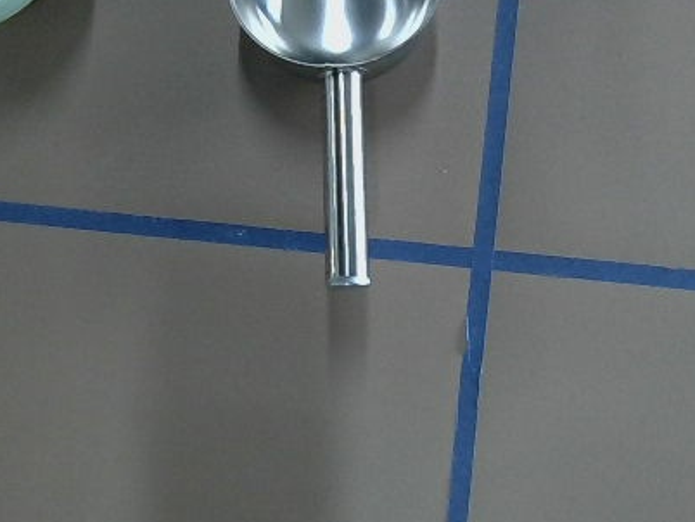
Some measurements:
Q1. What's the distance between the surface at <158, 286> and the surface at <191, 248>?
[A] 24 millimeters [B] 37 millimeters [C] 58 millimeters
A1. [A]

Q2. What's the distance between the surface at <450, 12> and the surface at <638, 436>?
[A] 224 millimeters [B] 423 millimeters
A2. [A]

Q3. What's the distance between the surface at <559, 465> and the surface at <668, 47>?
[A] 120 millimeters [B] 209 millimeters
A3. [B]

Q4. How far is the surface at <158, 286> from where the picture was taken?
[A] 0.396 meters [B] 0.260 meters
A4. [A]

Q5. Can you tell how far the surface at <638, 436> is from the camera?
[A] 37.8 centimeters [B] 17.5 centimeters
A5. [A]

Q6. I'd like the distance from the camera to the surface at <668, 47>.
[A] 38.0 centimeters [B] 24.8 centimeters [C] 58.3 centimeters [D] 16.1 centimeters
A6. [A]

